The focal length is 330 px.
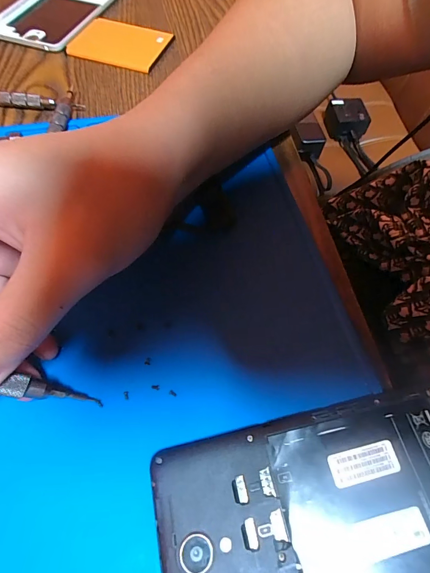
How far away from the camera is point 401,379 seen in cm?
35.8

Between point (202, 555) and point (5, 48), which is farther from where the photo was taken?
point (5, 48)

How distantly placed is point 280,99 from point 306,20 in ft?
0.182

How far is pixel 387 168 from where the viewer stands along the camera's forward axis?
0.501 metres

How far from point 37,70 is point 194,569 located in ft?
1.162

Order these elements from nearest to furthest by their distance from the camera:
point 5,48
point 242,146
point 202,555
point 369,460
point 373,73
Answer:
point 202,555, point 369,460, point 242,146, point 373,73, point 5,48

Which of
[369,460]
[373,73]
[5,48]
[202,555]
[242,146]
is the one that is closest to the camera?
[202,555]

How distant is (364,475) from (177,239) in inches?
6.01

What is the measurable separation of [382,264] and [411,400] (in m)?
0.304

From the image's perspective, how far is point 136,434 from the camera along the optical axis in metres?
0.152

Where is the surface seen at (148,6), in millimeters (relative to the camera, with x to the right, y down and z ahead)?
(-70, -295, 338)

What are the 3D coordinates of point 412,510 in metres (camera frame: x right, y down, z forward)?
(0.082, 0.093, 0.137)

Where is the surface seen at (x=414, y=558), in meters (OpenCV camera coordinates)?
(0.078, 0.107, 0.129)

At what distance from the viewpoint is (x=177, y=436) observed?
0.150m

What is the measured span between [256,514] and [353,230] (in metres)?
0.414

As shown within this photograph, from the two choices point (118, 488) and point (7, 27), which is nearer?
point (118, 488)

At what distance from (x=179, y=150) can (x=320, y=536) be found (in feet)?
0.563

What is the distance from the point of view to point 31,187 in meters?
0.113

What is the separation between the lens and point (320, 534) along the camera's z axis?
0.132m

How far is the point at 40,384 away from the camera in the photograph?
0.460ft

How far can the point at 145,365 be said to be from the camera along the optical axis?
16.4 cm

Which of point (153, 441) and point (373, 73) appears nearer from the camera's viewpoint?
point (153, 441)

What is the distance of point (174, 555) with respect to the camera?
125 mm
